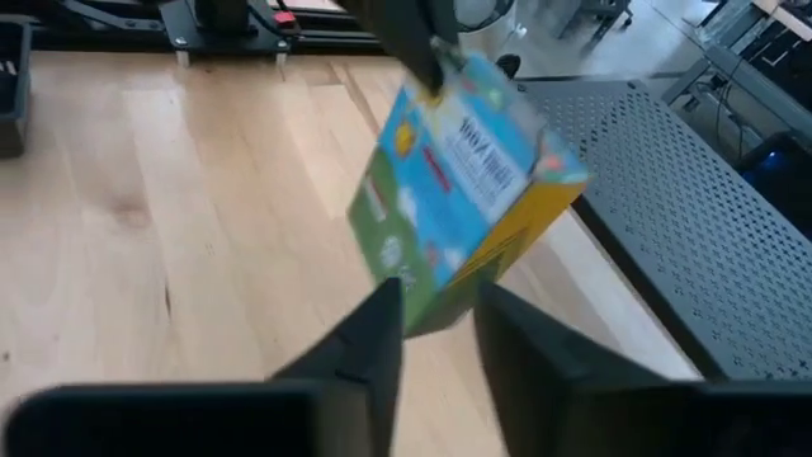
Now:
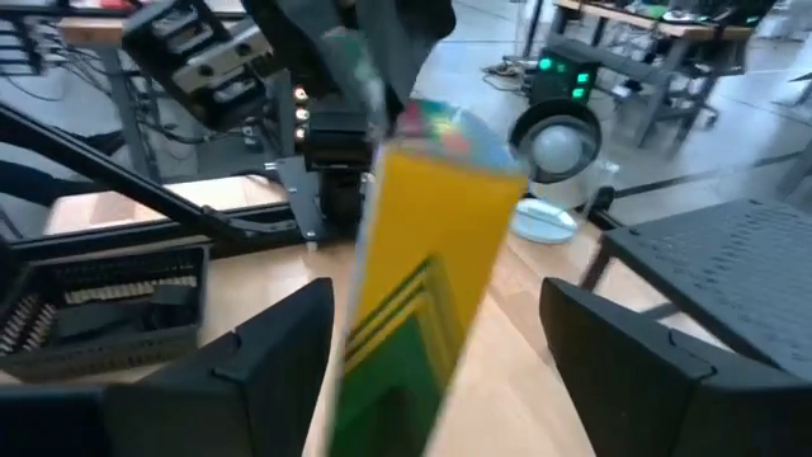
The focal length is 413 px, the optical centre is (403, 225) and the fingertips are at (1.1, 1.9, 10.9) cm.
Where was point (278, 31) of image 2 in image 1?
out of view
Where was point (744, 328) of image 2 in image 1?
[596, 200]
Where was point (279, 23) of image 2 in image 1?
out of view
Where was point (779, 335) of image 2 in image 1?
[619, 208]
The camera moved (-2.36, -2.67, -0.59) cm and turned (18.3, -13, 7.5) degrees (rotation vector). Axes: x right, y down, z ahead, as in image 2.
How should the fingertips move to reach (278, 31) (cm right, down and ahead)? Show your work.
Match in image 1: out of view, so can't triangulate
Depth by eye ≈ 16.8 cm
Right of the camera = (x - centre x) * depth / focal length = (278 - 403) * 16.8 / 413 = -5.1 cm
Down from the camera = (y - centre y) * depth / focal length = (31 - 225) * 16.8 / 413 = -7.9 cm
Offset = (right, down, depth) - fingertips = (-5.1, -7.9, 16.8) - (1.1, 1.9, 10.9) = (-6.2, -9.8, 5.9) cm
Would the fingertips close on that exact spot? no
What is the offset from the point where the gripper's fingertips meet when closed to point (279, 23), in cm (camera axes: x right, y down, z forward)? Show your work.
Match in image 1: out of view, so can't triangulate
Depth by eye ≈ 16.7 cm
Right of the camera = (x - centre x) * depth / focal length = (279 - 403) * 16.7 / 413 = -5.0 cm
Down from the camera = (y - centre y) * depth / focal length = (23 - 225) * 16.7 / 413 = -8.2 cm
Offset = (right, down, depth) - fingertips = (-5.0, -8.2, 16.7) - (1.1, 1.9, 10.9) = (-6.1, -10.1, 5.8) cm
Would the fingertips close on that exact spot? no
